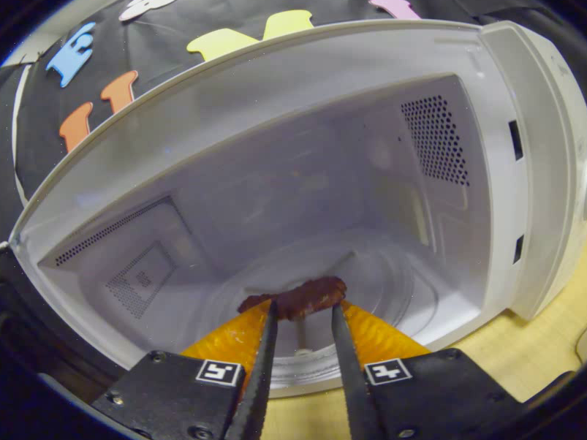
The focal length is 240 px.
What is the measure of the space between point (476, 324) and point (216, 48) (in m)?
0.77

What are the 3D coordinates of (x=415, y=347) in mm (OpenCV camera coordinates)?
(53, 64, 78)

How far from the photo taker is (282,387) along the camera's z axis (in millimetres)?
142

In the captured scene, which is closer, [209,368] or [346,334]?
[209,368]

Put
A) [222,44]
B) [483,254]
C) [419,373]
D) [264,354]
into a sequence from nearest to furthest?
[419,373], [264,354], [483,254], [222,44]

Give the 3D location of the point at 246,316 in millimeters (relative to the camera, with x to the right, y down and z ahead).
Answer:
(-27, 63, 122)

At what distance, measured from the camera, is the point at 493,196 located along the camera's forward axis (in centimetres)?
9.3

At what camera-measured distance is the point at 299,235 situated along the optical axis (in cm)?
34.5

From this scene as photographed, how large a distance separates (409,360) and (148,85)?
0.72 meters

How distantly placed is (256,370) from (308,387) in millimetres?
117

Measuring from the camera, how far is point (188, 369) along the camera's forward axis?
5.8 centimetres

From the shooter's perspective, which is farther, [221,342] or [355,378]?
[221,342]

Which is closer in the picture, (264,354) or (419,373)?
(419,373)

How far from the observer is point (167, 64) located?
0.42 metres

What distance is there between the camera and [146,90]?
0.43 meters

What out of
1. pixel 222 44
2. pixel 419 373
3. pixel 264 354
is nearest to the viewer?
pixel 419 373

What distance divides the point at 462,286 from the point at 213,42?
2.474ft

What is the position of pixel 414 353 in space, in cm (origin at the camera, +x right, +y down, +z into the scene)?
(5.0, 6.5, 7.4)

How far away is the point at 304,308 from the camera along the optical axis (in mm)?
140

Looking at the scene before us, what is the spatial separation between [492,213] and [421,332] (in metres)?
0.12

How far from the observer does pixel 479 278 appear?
0.12 m

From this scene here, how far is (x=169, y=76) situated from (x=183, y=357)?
0.66m

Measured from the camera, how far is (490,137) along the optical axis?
0.08 meters
